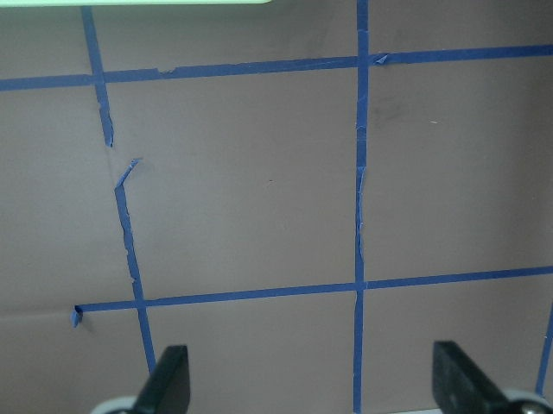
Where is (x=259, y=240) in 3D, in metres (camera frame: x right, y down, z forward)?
(-0.019, 0.034, 0.423)

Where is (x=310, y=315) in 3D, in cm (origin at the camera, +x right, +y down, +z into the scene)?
(3.8, 12.2, 45.7)

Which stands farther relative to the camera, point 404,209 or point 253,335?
point 253,335

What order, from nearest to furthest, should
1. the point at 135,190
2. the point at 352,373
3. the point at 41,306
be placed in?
1. the point at 135,190
2. the point at 41,306
3. the point at 352,373

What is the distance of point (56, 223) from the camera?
1.323ft

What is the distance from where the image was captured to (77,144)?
0.38 meters

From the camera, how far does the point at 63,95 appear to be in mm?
364

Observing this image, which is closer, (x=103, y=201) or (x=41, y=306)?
(x=103, y=201)

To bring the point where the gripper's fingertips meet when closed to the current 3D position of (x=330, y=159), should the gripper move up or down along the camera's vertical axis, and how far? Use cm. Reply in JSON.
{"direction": "up", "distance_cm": 10.7}

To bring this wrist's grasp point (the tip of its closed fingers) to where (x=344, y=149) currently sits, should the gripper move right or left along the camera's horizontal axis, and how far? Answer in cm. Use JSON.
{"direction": "right", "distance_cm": 5.4}

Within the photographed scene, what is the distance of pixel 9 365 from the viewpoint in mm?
454

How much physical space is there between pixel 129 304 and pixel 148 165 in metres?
0.16

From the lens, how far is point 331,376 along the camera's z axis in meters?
0.49

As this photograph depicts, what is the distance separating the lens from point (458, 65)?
0.38 m

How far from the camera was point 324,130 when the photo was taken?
1.279 feet

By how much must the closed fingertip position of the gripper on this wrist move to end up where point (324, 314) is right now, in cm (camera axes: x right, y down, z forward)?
(4.1, 6.3, 29.7)

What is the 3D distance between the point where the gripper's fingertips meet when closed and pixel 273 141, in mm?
261

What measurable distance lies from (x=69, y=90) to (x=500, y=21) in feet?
1.31

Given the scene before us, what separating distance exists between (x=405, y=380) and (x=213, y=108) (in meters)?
0.40

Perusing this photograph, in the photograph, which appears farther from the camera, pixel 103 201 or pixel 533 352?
pixel 533 352

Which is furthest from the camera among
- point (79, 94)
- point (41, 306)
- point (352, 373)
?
point (352, 373)

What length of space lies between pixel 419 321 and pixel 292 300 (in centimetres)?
15.3

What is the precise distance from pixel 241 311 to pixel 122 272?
0.14 m

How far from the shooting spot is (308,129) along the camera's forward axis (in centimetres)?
38.8

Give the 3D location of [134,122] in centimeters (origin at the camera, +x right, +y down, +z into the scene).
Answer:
(-13.4, -8.0, 37.6)

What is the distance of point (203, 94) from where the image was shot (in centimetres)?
37.2

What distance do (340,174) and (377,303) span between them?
0.16m
